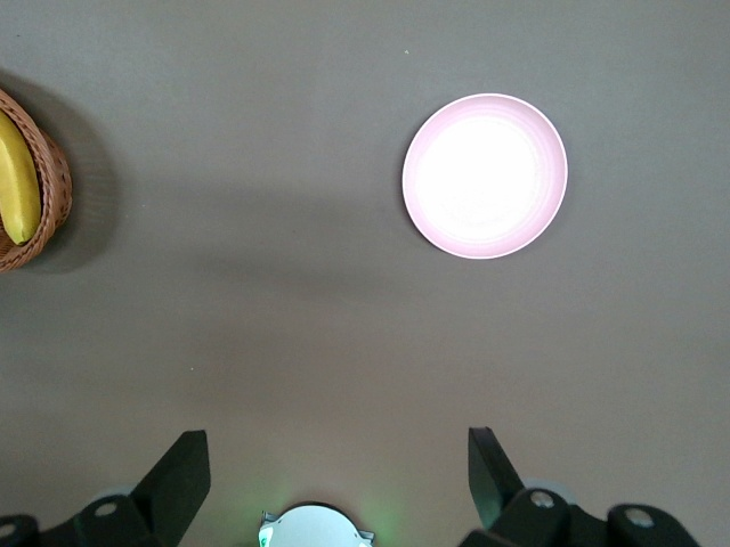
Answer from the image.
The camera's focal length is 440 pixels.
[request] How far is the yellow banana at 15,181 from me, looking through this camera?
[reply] about 541 millimeters
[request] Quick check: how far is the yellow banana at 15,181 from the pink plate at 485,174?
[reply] about 582 millimeters
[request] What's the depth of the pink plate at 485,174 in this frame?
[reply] about 547 millimeters
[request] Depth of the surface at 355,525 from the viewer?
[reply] about 718 millimeters
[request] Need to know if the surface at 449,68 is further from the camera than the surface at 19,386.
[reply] no
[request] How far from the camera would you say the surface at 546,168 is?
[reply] about 537 millimeters
